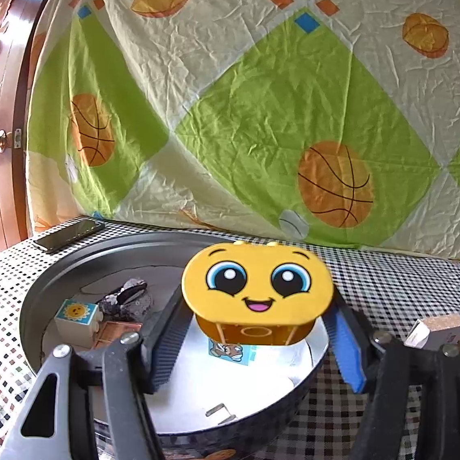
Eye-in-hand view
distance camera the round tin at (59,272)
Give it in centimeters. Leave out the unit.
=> 19.6
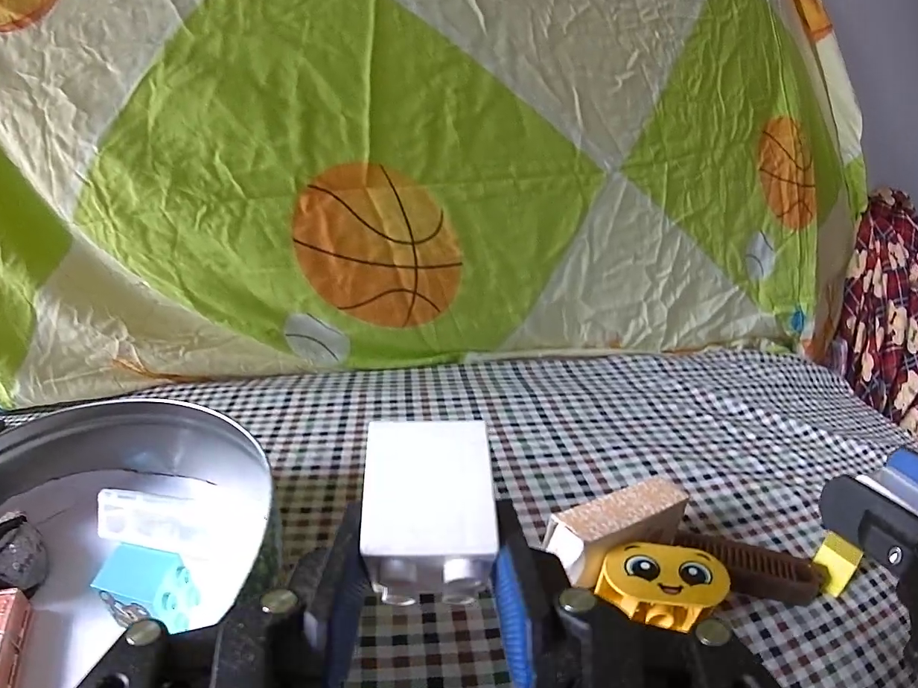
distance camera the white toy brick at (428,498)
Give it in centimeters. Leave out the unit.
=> 10.7
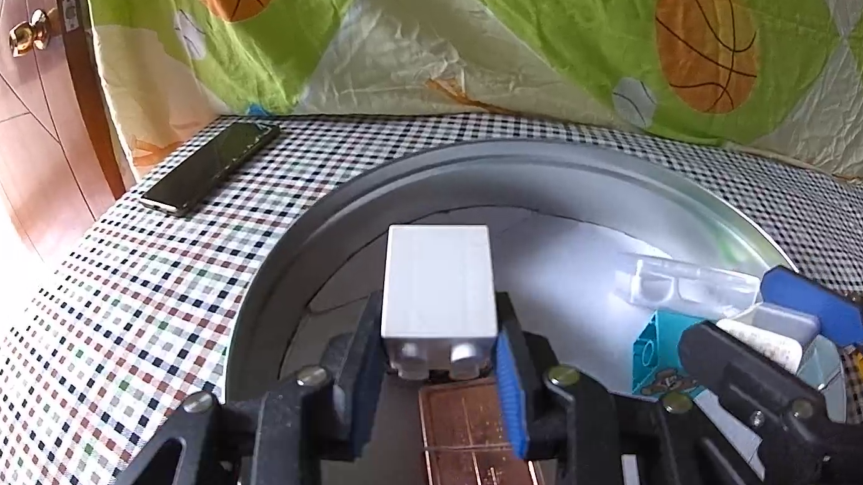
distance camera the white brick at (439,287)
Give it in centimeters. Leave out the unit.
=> 10.7
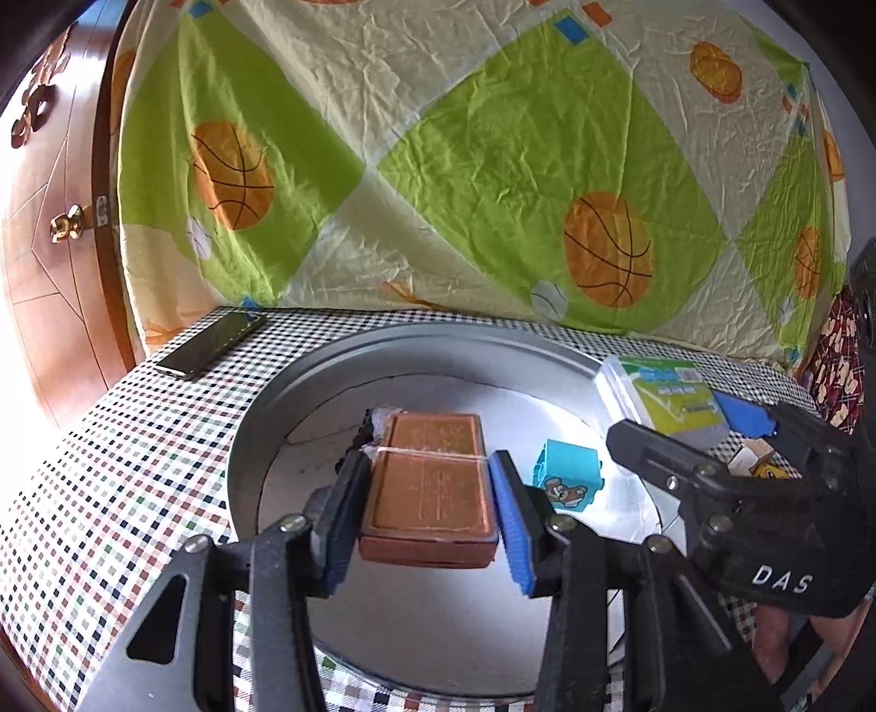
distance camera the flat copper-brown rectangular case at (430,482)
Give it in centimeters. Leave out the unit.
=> 10.7
